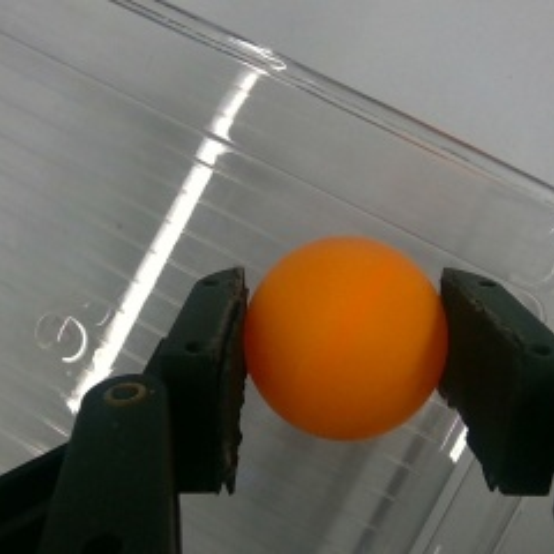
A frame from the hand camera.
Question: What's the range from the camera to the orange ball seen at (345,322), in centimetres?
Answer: Depth: 7.6 centimetres.

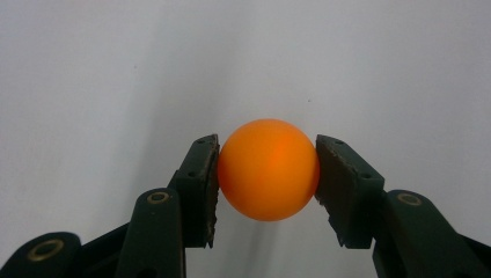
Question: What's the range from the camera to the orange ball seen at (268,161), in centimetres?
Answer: Depth: 7.7 centimetres.

